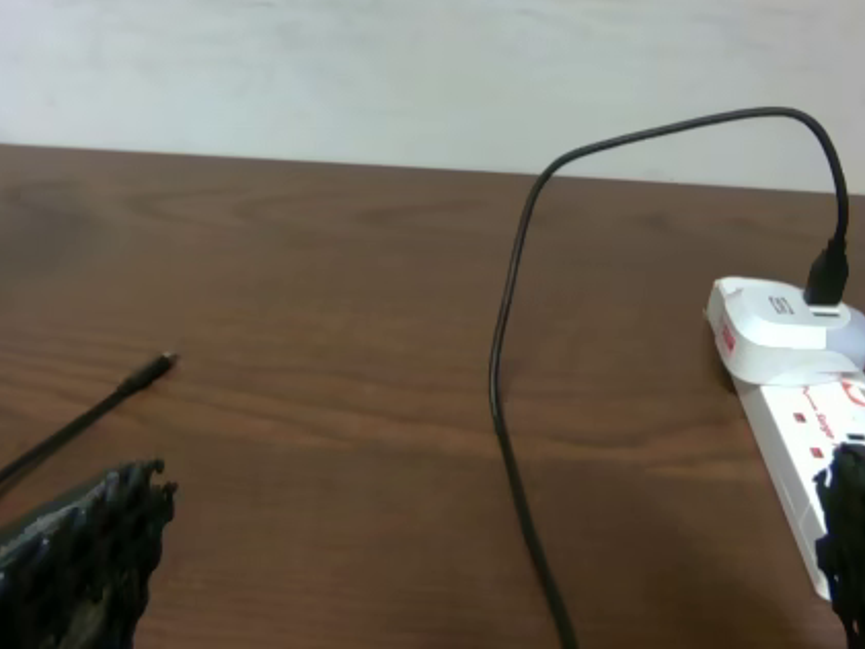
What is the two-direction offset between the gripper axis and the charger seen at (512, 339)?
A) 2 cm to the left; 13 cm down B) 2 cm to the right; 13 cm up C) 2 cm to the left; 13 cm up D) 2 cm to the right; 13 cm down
D)
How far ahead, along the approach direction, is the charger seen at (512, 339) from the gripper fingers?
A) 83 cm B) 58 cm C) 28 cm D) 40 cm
C)
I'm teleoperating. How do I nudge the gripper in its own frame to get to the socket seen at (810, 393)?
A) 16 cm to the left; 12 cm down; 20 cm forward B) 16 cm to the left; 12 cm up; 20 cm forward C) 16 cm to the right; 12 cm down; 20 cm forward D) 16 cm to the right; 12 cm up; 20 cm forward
C)
